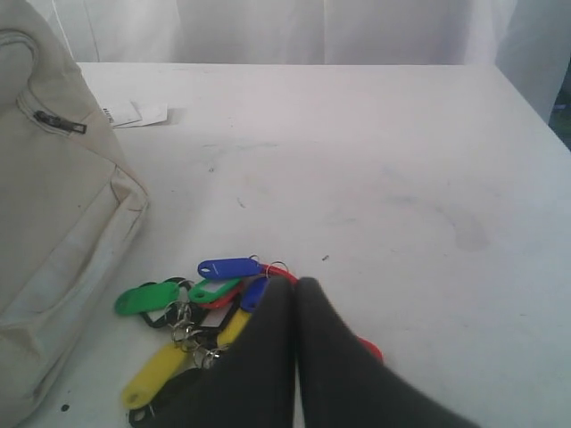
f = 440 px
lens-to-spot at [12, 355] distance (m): 0.230
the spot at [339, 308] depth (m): 0.306
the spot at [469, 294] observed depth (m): 0.315
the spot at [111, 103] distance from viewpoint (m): 0.584
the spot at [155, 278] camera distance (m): 0.332
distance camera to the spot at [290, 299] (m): 0.102
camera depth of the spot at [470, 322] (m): 0.296
